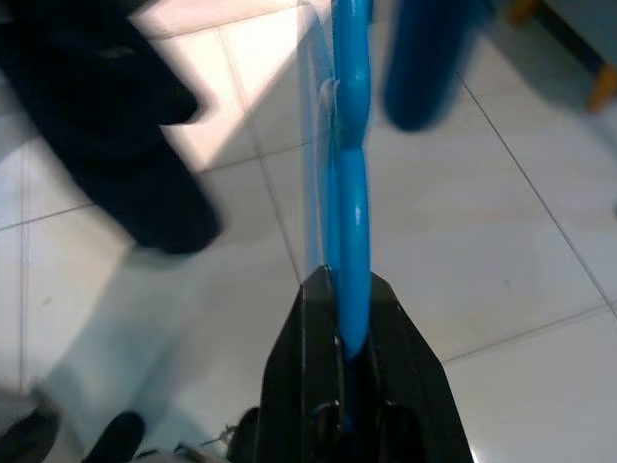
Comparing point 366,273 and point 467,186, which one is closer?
point 366,273

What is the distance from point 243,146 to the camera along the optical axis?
0.936m

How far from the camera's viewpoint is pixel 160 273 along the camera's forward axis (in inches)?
33.19

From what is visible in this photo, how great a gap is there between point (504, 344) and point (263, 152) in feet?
2.079

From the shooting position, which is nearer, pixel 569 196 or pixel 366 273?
pixel 366 273

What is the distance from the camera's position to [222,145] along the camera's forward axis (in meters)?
0.943

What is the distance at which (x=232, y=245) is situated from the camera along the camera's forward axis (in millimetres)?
851

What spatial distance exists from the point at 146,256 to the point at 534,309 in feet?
2.574

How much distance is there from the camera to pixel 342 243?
0.075 m

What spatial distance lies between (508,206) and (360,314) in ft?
2.849

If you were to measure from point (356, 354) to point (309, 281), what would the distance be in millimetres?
18

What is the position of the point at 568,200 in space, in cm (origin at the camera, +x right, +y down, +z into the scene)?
(54.2, -6.5, 83.5)

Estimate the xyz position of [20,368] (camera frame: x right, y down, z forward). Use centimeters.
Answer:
(-55.1, 26.2, 77.3)

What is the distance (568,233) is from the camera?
0.812 m

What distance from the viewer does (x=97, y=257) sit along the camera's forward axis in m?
0.857

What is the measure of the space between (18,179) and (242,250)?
57.2 centimetres

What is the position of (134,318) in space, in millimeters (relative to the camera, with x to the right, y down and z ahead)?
(-347, 173, 807)

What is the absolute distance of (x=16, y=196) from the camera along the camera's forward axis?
3.012 feet

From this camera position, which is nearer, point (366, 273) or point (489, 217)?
point (366, 273)

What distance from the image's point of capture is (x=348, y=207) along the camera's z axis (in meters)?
0.075

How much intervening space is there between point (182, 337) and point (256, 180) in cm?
36.4
